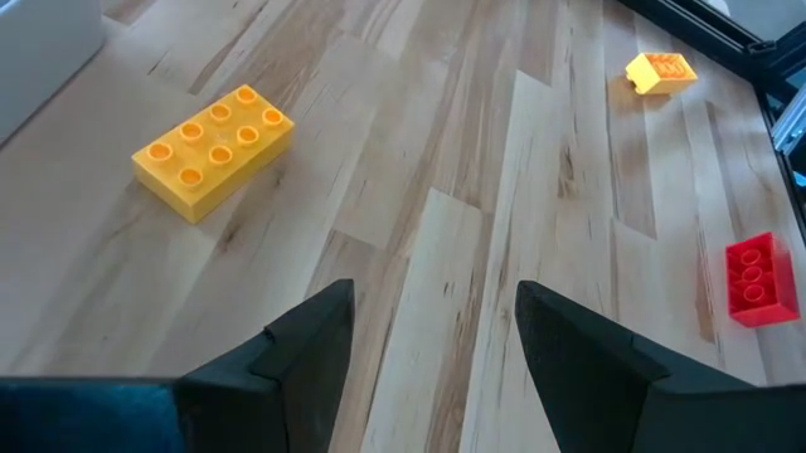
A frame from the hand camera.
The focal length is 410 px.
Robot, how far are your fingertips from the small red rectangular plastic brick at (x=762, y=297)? 284mm, roughly.
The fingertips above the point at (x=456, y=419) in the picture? Yes.
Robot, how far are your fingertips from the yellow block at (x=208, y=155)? 123mm, roughly.
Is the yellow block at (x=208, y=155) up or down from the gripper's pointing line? The gripper should go up.
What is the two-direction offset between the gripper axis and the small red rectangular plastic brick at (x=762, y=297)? Go 230mm to the right and 80mm down.
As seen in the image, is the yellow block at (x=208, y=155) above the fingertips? Yes.
